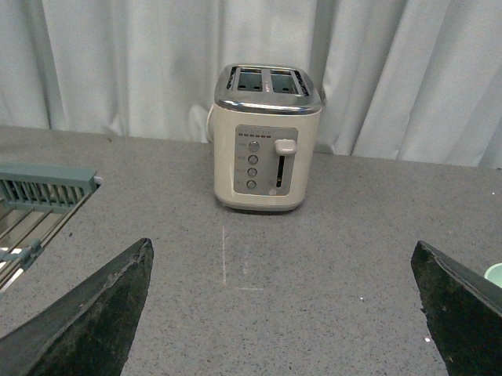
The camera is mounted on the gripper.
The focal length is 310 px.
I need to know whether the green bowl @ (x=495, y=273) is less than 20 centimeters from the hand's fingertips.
no
